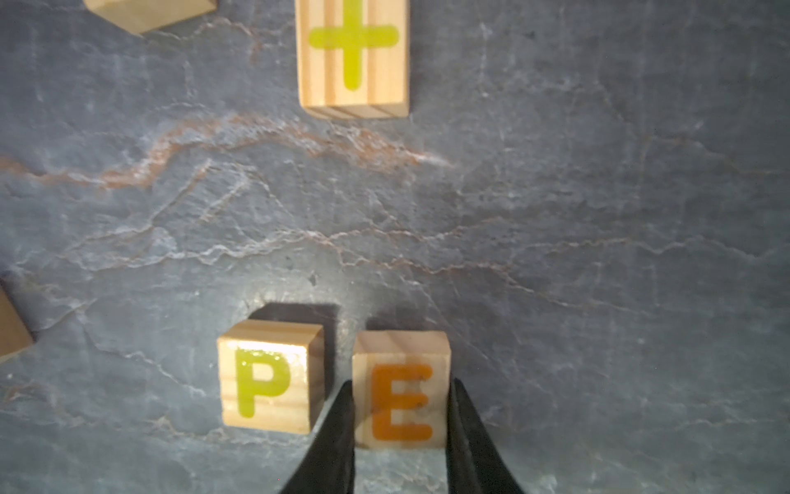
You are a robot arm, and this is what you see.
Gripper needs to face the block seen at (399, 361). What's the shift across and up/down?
1 mm right / 21 mm up
